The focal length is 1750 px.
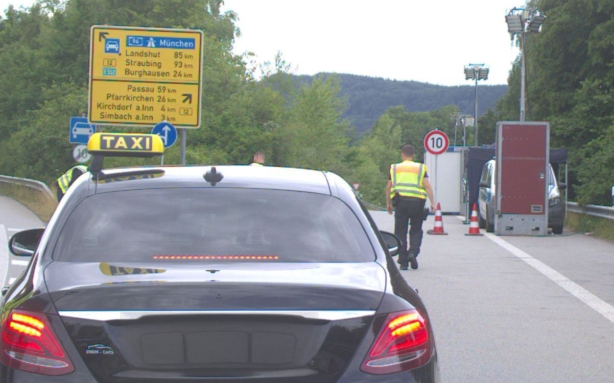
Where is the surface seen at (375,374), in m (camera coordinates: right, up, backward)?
(0.25, -0.66, -6.34)

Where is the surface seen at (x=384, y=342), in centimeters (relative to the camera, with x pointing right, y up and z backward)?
(29, -56, -648)

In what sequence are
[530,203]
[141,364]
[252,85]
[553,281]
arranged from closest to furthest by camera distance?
1. [141,364]
2. [553,281]
3. [530,203]
4. [252,85]

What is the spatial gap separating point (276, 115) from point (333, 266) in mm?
57489

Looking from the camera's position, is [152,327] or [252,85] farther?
[252,85]

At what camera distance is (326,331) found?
20.7ft

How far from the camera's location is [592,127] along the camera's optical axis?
2301 inches

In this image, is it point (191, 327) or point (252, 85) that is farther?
point (252, 85)

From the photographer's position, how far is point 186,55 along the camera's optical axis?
2044 inches

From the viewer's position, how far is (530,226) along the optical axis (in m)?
41.3

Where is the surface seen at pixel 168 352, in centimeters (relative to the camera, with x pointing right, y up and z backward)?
(-51, -59, -644)

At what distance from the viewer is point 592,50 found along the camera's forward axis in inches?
2364

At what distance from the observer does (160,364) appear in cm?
630

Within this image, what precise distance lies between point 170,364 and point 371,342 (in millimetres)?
737

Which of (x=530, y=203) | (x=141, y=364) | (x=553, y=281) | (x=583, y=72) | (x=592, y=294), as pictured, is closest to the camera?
(x=141, y=364)

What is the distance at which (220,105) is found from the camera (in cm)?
5190

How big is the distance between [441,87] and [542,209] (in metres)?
3.76

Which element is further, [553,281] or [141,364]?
[553,281]

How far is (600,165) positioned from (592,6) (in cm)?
1284

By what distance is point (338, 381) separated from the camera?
6.28 metres

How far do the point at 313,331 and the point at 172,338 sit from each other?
20.2 inches

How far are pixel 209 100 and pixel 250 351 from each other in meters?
45.9

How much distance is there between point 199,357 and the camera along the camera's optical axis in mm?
6354
